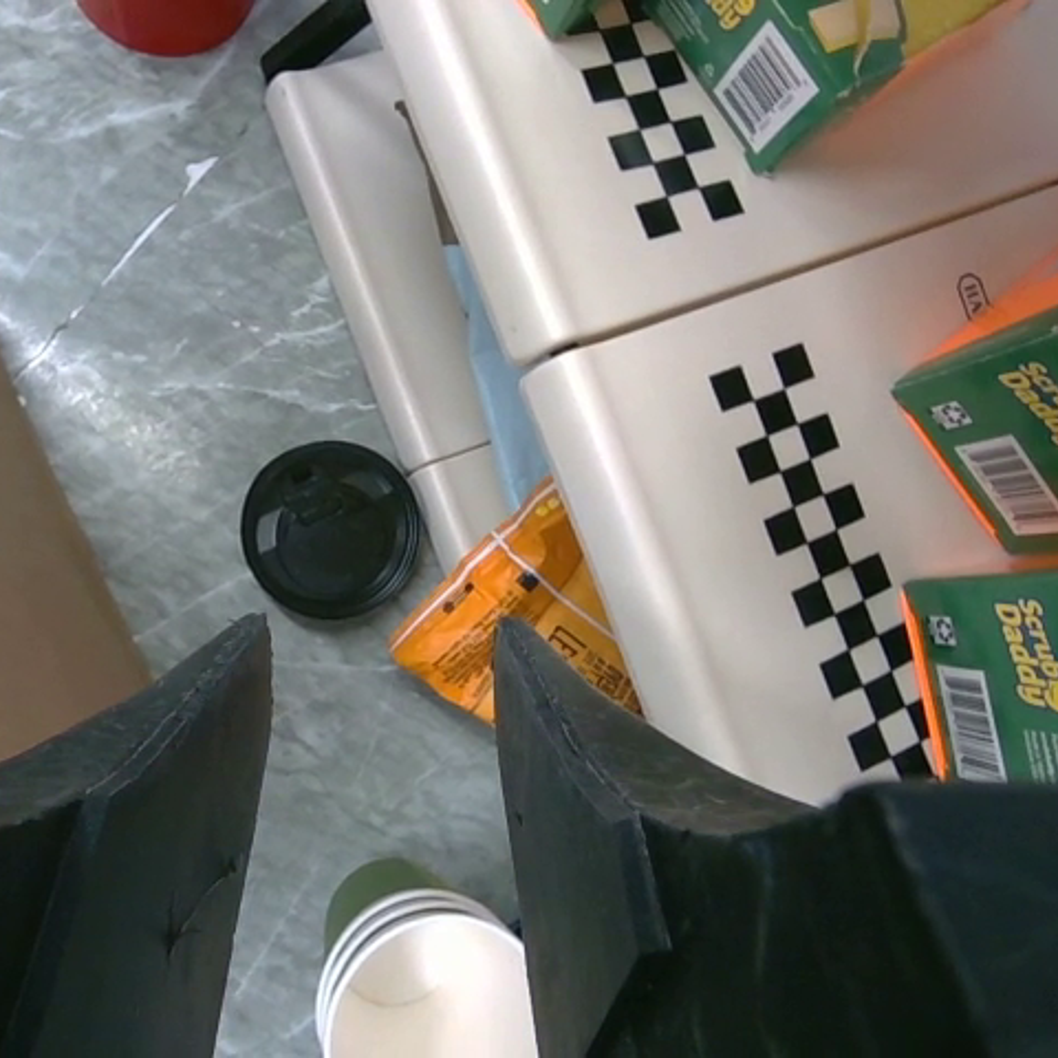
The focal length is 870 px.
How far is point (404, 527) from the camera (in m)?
0.456
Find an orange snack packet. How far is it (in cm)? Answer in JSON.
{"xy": [530, 571], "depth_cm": 41.9}
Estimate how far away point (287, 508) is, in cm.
45.1
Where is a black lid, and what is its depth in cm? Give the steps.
Location: (329, 508)
Edge pixels: (241, 530), (419, 530)
Size in pixels = 419 - 241 = 178 px
True size ≈ 9.3 cm
Distance = focal length * true size / size in pixels = 870 * 9.3 / 178 = 45.5 cm
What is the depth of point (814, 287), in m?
0.286
